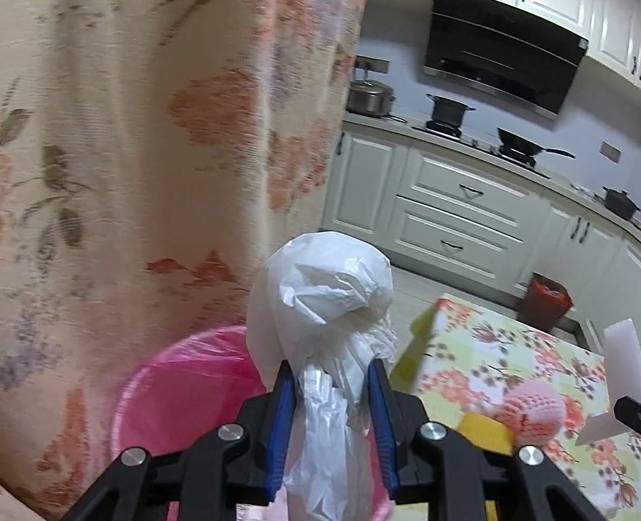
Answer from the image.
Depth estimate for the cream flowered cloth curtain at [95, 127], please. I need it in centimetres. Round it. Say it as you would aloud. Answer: Seventeen centimetres
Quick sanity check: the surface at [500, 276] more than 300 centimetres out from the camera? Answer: No
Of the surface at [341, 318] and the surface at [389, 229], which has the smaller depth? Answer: The surface at [341, 318]
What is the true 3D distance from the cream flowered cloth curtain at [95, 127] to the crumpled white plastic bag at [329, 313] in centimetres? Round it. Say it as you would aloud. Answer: Twenty centimetres
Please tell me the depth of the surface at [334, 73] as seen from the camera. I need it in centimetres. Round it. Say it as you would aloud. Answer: Forty-seven centimetres
